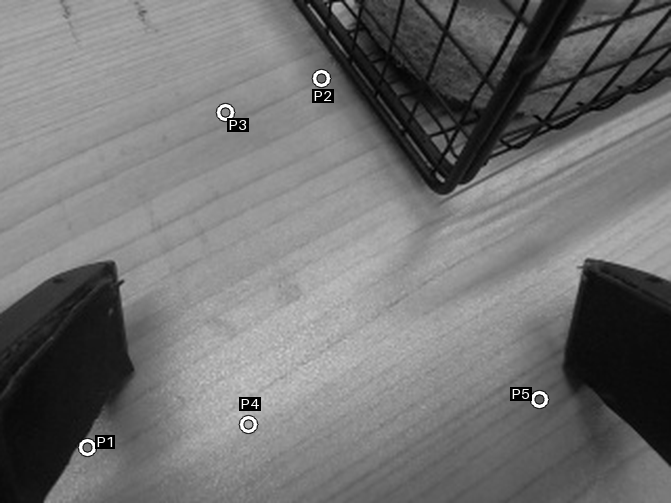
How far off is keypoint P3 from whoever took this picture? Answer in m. Relative to the camera, keypoint P3 sits at a depth of 0.124 m.
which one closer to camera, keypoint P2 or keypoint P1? Keypoint P2 and keypoint P1 differ in depth, and the closer of them is keypoint P1.
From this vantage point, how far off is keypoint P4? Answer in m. The image puts keypoint P4 at a depth of 0.092 m.
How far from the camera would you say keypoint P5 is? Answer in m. From the viewpoint of this photo, keypoint P5 is 0.098 m away.
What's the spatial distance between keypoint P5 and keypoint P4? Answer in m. A straight line from keypoint P5 to keypoint P4 would be 0.061 m long.
